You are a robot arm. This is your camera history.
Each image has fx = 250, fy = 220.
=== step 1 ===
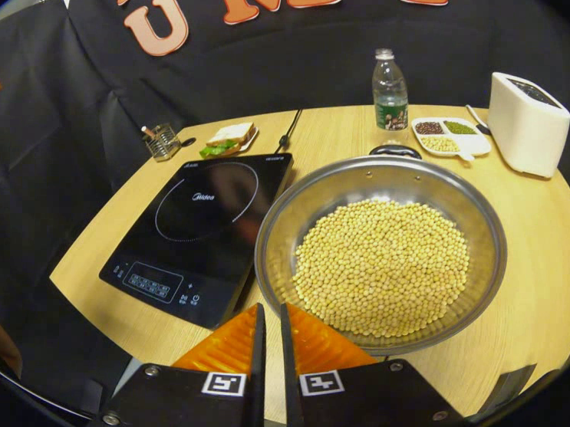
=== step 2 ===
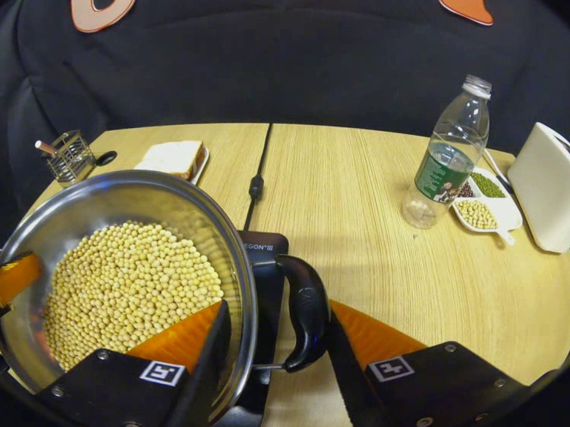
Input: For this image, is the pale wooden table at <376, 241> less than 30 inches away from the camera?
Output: yes
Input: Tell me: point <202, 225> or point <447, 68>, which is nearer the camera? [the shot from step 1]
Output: point <202, 225>
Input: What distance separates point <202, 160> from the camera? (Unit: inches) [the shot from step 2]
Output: about 14.7 inches
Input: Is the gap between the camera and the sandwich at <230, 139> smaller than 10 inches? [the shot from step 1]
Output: no
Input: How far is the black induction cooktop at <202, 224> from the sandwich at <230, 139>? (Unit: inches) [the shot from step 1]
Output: about 11.5 inches
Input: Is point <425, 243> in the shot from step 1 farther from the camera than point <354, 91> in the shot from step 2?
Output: no
